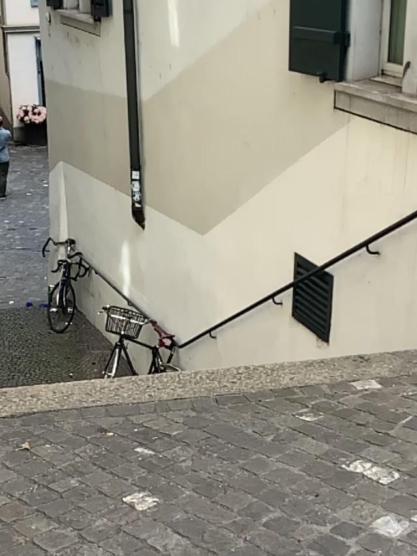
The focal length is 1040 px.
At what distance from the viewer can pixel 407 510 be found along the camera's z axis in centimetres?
308

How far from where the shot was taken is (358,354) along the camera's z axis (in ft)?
15.0

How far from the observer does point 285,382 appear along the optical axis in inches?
161

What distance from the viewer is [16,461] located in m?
3.47

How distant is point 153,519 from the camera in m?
3.04

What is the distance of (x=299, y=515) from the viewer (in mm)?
3055

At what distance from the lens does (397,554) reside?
2834 millimetres

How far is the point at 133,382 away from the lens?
416 centimetres
